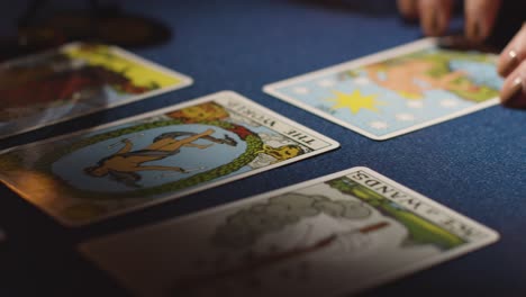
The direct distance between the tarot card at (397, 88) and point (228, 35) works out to 10 cm.
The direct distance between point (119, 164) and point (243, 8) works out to 19 cm.
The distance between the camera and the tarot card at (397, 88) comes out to 45 cm.
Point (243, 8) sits 56 cm from the camera.
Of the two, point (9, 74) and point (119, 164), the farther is point (9, 74).
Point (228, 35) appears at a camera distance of 52 cm.
